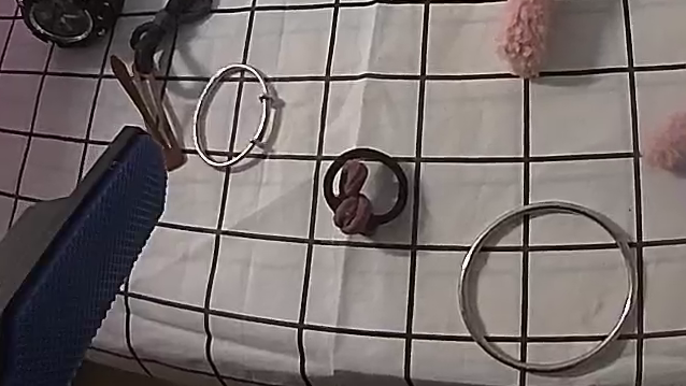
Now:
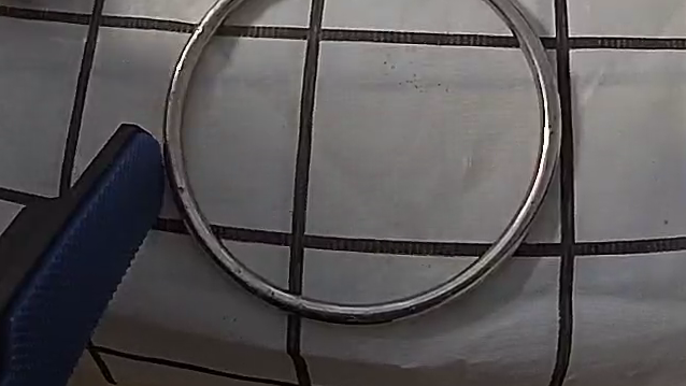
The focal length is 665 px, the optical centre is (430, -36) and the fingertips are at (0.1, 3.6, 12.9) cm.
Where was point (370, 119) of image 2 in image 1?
[553, 286]
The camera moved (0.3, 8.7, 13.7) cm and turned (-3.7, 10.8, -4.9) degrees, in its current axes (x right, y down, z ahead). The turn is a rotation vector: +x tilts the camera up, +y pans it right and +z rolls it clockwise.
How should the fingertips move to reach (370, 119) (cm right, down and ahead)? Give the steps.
In image 1: (553, 286)
Lens distortion: too large to triangulate
Depth by eye ≈ 11.5 cm
Right of the camera = (x - centre x) * depth / focal length = (370 - 430) * 11.5 / 665 = -1.0 cm
Down from the camera = (y - centre y) * depth / focal length = (119 - (-36)) * 11.5 / 665 = 2.7 cm
Offset = (right, down, depth) - fingertips = (-1.0, 2.7, 11.5) - (0.1, 3.6, 12.9) = (-1.1, -0.9, -1.4) cm
Is that point where the fingertips would close? maybe
